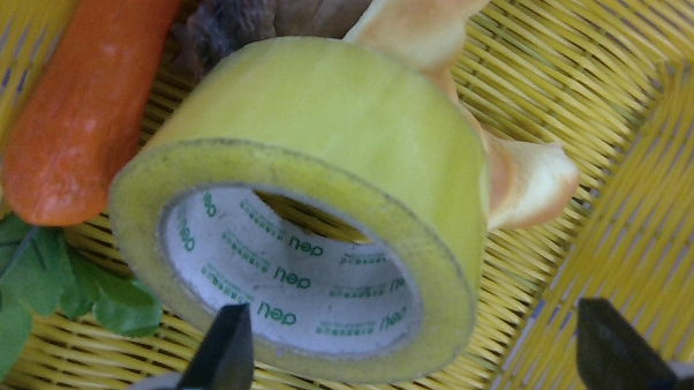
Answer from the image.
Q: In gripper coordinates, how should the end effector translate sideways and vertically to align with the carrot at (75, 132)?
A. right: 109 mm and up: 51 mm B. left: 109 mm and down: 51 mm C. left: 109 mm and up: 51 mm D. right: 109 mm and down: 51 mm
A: C.
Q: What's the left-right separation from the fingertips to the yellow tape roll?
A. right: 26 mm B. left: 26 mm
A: B.
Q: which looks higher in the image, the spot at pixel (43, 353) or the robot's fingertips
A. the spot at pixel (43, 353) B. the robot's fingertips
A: B.
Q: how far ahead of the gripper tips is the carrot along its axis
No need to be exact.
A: 22 mm
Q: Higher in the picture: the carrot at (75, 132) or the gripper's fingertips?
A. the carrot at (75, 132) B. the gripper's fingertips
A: A.
